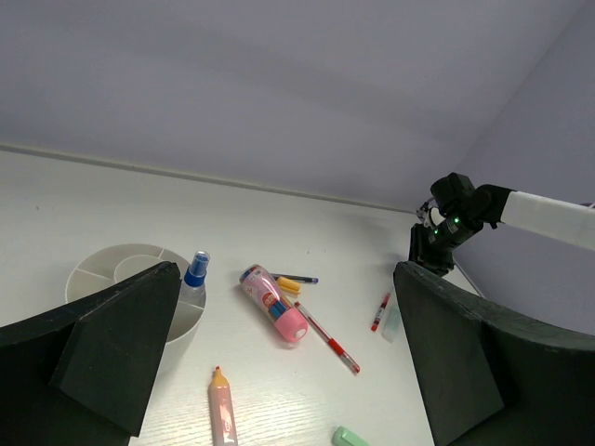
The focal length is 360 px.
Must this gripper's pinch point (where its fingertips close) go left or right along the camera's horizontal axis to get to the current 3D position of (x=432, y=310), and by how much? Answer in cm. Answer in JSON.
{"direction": "right", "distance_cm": 4.6}

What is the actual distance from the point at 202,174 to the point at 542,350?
2.626 feet

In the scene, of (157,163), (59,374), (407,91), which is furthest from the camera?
(407,91)

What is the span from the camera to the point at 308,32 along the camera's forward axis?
67.5 centimetres

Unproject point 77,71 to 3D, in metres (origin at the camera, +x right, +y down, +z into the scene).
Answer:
(-0.372, -0.263, 0.602)

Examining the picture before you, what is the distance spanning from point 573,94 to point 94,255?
38.83 inches

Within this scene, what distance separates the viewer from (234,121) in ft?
2.454

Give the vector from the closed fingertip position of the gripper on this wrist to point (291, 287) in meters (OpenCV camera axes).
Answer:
(-0.009, 0.084, 0.468)

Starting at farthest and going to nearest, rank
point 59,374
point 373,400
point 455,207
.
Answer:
point 455,207, point 373,400, point 59,374

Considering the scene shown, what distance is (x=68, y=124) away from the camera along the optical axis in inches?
25.67

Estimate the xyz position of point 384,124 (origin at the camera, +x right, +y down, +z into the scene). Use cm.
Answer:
(20.3, -24.9, 87.3)

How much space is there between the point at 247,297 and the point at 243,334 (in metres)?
0.069

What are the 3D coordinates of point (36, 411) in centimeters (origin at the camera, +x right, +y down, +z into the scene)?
(-5.3, 3.7, 7.2)

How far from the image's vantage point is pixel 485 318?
0.085 metres

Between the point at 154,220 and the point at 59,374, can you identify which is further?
the point at 154,220

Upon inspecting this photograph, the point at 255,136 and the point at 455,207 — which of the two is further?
the point at 255,136

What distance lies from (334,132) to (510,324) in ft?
2.631

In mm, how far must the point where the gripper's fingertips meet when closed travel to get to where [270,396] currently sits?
383

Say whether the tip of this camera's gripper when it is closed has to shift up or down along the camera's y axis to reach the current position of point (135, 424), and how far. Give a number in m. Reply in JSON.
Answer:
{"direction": "down", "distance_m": 0.045}

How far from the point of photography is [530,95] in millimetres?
883

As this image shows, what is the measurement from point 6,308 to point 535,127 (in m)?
1.064

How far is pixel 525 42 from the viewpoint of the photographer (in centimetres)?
83.3

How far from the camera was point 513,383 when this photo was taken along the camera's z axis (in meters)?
0.068

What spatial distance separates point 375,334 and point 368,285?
0.391 ft

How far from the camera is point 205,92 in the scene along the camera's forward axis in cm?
69.0

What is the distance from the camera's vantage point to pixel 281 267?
66.8 centimetres

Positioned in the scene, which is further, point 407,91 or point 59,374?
point 407,91
